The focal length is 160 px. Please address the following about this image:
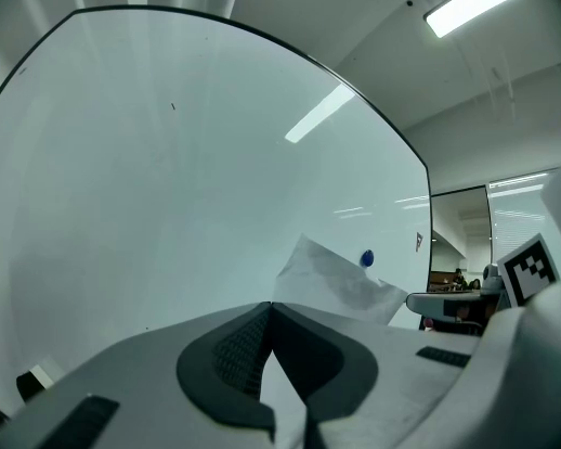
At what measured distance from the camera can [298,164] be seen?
21.7 cm

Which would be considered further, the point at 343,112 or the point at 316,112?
the point at 343,112

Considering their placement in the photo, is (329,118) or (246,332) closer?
(246,332)

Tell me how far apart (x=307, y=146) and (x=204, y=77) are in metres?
0.18

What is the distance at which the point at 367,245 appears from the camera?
0.902 feet

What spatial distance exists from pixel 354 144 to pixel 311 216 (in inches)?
7.38

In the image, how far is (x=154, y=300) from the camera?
129 mm

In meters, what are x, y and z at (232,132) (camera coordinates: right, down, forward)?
(-0.058, -0.111, 0.177)

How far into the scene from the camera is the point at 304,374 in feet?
0.23

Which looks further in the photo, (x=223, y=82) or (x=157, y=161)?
(x=223, y=82)

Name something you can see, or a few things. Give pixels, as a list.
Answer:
- sheet (336, 277)

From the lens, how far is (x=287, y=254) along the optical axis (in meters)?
0.20

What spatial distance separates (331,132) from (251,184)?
183mm

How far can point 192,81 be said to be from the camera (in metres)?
0.15

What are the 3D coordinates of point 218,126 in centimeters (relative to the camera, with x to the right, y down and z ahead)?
(-7.3, -11.8, 17.0)

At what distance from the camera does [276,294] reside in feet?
0.62

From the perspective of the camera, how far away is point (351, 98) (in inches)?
12.11

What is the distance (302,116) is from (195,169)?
185mm
